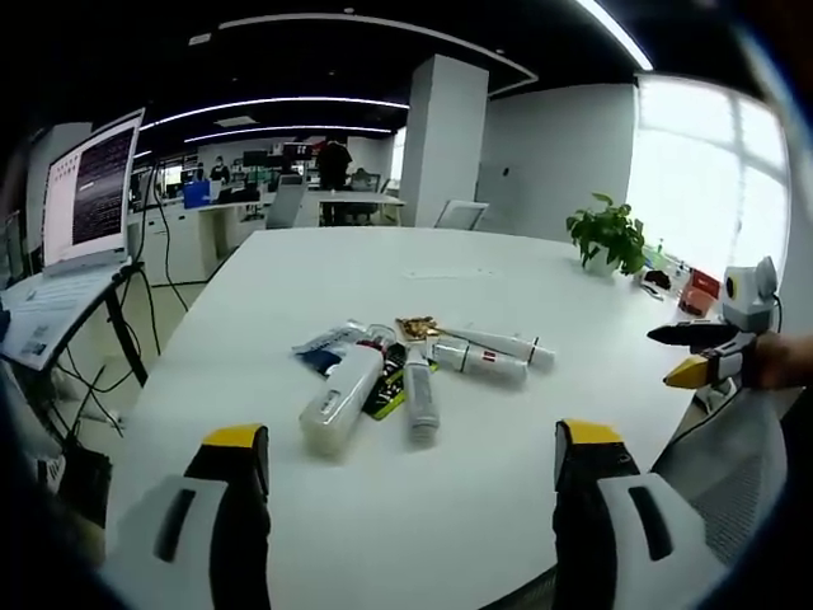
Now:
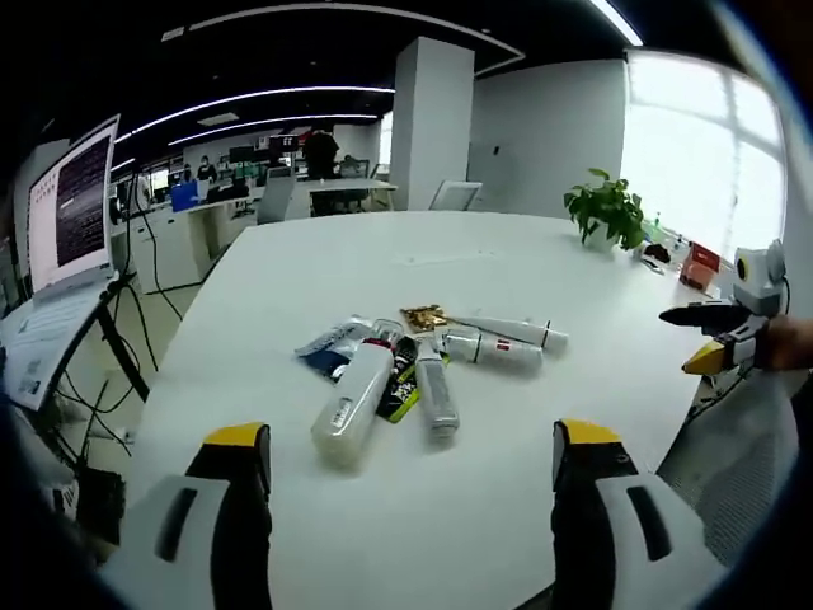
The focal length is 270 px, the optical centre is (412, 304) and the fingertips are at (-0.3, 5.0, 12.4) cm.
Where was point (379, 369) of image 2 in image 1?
[368, 369]
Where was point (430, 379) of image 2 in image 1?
[415, 382]
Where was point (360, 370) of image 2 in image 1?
[350, 368]
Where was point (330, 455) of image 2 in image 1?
[316, 444]
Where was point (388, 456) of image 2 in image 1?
[370, 450]
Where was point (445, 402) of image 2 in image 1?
[427, 403]
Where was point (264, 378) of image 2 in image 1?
[261, 371]
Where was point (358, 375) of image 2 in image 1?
[348, 373]
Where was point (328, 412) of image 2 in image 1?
[316, 402]
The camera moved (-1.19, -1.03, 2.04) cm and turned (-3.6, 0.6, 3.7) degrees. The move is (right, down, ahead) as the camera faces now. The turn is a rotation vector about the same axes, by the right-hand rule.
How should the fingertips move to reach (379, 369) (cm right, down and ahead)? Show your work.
Same point in image 1: (368, 369)
Lens distortion: small
Corrected for the turn = (368, 369) rotated by (3.6, -0.6, -3.7) degrees = (369, 354)
Parallax in y = 354 - 369 = -15 px
Pixels from centre = 354 - 304 = 50 px
Depth = (focal length · move down - pixels from centre · move ahead) / parallax = (270 · (-1.03) - 50 · 2.04) / (-15) = (-278.1 - 102) / (-15) = -380.1 / (-15) = 25.3 cm
Right of the camera ≈ -3.2 cm
Down from the camera ≈ 6.3 cm
From the fingertips = (right, down, depth) - fingertips = (-3.2, 6.3, 25.3) - (-0.3, 5.0, 12.4) = (-2.9, 1.3, 12.9) cm
Would the fingertips close on that exact spot? no
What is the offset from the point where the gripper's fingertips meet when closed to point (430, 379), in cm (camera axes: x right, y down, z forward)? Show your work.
Same point in image 1: (415, 382)
Lens distortion: small
Corrected for the turn = (415, 382) rotated by (3.6, -0.6, -3.7) degrees = (417, 364)
Parallax in y = 364 - 379 = -15 px
Pixels from centre = 364 - 304 = 60 px
Depth = (focal length · move down - pixels from centre · move ahead) / parallax = (270 · (-1.03) - 60 · 2.04) / (-15) = (-278.1 - 122.4) / (-15) = -400.5 / (-15) = 26.7 cm
Right of the camera ≈ 1.8 cm
Down from the camera ≈ 7.6 cm
From the fingertips = (right, down, depth) - fingertips = (1.8, 7.6, 26.7) - (-0.3, 5.0, 12.4) = (2.1, 2.6, 14.3) cm
Would the fingertips close on that exact spot? no
